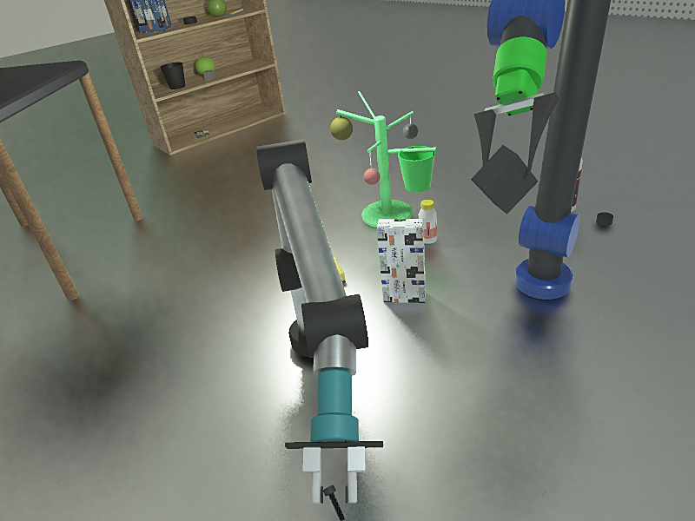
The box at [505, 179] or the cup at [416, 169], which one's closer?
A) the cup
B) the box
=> B)
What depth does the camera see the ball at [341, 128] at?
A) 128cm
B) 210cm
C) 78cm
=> A)
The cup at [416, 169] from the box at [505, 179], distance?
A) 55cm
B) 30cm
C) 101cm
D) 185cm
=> A)
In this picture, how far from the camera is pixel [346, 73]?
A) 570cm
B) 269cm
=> B)
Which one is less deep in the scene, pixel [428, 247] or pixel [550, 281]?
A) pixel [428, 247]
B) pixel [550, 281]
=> B)
